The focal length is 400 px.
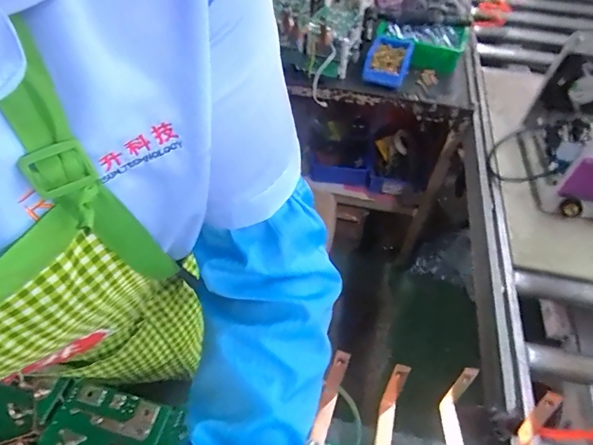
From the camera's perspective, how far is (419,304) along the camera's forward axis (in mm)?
1443

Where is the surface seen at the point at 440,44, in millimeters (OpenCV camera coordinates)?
(401, -495, 1107)

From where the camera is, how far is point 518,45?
1334 millimetres

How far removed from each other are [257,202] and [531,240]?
67.7 cm

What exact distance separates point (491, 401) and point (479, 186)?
0.442 m

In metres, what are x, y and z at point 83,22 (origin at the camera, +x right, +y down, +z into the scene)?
(-0.089, -0.084, 0.167)

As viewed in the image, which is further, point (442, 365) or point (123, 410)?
point (442, 365)

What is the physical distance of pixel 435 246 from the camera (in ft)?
5.090

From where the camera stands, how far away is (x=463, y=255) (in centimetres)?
142.0

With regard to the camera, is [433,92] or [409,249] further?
[409,249]

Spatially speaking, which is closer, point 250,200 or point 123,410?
point 250,200

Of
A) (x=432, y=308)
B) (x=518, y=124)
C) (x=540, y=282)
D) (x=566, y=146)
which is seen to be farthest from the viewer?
(x=432, y=308)

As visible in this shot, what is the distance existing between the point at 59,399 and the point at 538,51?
4.752 ft

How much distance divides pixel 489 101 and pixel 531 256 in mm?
539

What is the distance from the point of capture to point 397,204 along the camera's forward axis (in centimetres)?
133.9

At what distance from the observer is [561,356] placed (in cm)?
63.6

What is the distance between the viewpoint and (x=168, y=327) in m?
0.470

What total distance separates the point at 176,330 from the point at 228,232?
0.824 ft

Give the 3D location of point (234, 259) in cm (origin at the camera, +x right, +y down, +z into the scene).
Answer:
(-4.3, 2.6, 27.6)

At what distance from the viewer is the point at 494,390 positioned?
2.046 ft

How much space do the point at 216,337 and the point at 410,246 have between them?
4.184 feet

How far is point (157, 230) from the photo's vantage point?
254 mm

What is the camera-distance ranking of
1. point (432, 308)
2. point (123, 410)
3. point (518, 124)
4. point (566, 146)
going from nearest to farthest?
point (123, 410) < point (566, 146) < point (518, 124) < point (432, 308)
